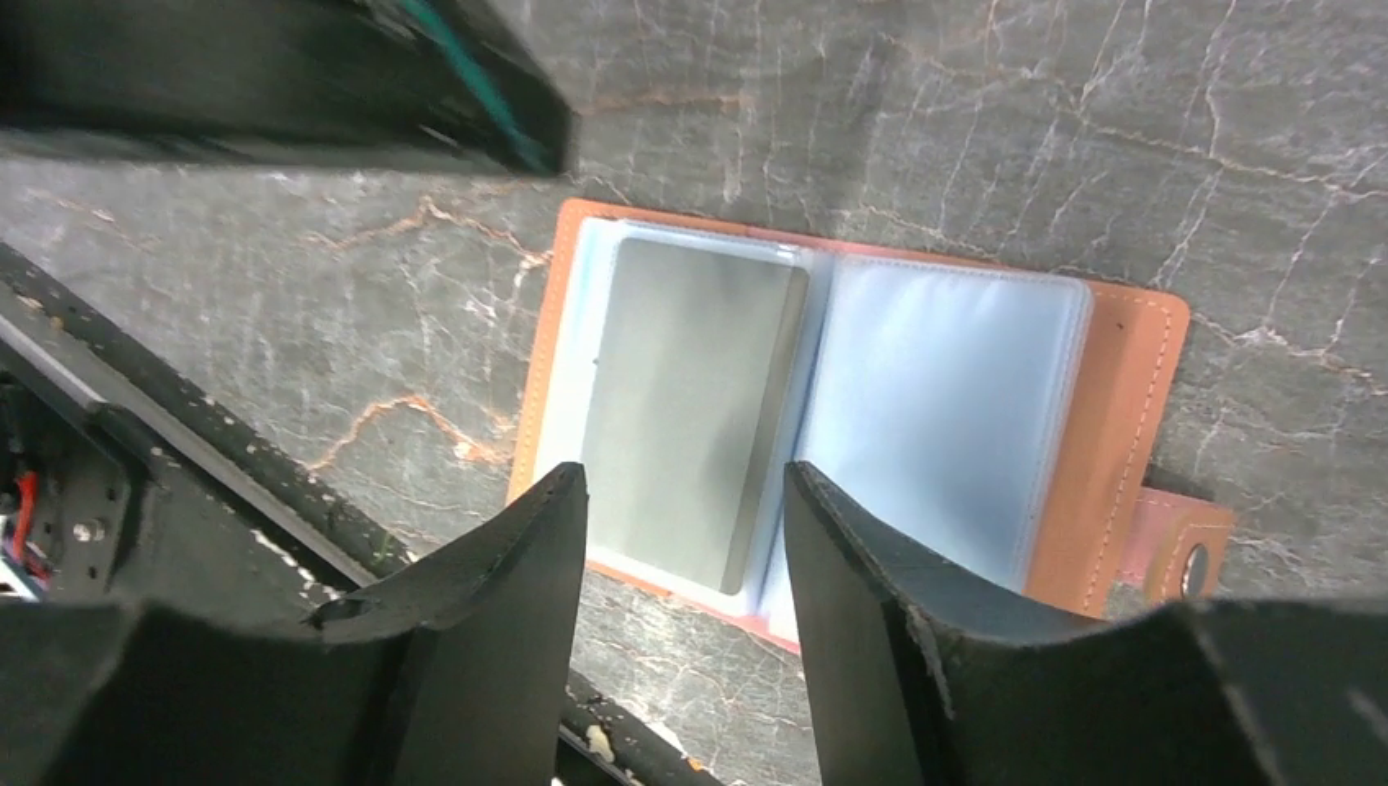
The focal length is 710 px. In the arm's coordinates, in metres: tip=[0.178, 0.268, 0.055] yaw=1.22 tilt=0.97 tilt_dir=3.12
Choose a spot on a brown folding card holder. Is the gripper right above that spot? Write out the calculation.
Brown folding card holder: at (1125, 533)
Where the gripper would land: (752, 461)
Error right in the image ≈ 0.086 m
Error up in the image ≈ -0.013 m
Image right, in the arm's axes = (cos(yaw), sin(yaw)) = (cos(1.22), sin(1.22)) = (0.344, 0.939)
Image up, in the arm's axes = (-sin(yaw), cos(yaw)) = (-0.939, 0.344)
Move = error right · image right + error up · image up = 0.086 · (0.344, 0.939) + (-0.013) · (-0.939, 0.344) = (0.042, 0.076) m
New position = tip + move = (0.178, 0.268) + (0.042, 0.076) = (0.220, 0.344) m
Length of the move = √(0.042² + 0.076²) = 0.087 m
Lined up (within 0.02 m)? 0.087 ≥ 0.02, so no
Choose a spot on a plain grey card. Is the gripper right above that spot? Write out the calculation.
Plain grey card: at (706, 307)
Where the gripper would land: (752, 461)
Error right in the image ≈ -0.010 m
Error up in the image ≈ 0.041 m
Image right, in the arm's axes = (cos(yaw), sin(yaw)) = (cos(1.22), sin(1.22)) = (0.344, 0.939)
Image up, in the arm's axes = (-sin(yaw), cos(yaw)) = (-0.939, 0.344)
Move = error right · image right + error up · image up = -0.010 · (0.344, 0.939) + 0.041 · (-0.939, 0.344) = (-0.042, 0.005) m
New position = tip + move = (0.178, 0.268) + (-0.042, 0.005) = (0.136, 0.273) m
Length of the move = √((-0.042)² + 0.005²) = 0.042 m
Lined up (within 0.02 m)? 0.042 ≥ 0.02, so no
